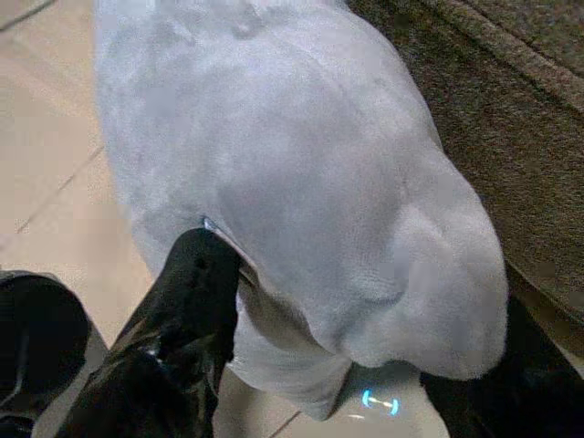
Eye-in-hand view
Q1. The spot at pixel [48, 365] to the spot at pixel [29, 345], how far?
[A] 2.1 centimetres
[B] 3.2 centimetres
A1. [A]

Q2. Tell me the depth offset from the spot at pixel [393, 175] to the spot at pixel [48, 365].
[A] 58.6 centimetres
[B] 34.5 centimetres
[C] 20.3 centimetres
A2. [C]

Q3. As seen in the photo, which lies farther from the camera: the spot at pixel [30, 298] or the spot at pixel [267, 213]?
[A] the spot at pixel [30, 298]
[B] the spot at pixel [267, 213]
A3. [A]

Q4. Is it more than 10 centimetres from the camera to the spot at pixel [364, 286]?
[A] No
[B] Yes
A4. [A]

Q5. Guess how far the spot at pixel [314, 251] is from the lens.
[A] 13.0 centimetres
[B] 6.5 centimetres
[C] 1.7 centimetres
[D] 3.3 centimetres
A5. [B]

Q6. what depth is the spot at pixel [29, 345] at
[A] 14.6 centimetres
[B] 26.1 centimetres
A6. [B]

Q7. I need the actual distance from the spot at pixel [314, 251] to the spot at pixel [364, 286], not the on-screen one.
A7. 1.0 centimetres

